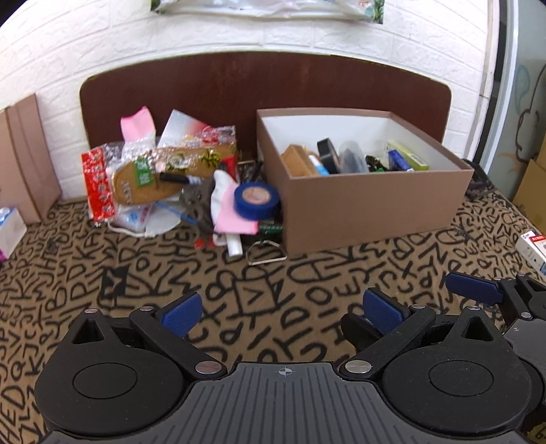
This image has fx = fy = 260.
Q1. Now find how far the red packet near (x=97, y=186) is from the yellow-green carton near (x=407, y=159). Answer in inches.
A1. Best guess: 20.6 in.

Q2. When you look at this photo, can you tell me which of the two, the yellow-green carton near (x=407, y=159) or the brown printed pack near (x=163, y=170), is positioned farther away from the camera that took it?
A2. My answer is the yellow-green carton.

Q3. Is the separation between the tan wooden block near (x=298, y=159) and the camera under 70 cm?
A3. Yes.

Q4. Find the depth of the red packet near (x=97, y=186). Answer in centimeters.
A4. 27.7 cm or so.

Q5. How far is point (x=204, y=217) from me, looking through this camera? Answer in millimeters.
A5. 321 mm from the camera.

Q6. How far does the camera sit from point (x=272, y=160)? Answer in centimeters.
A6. About 32.9 cm.

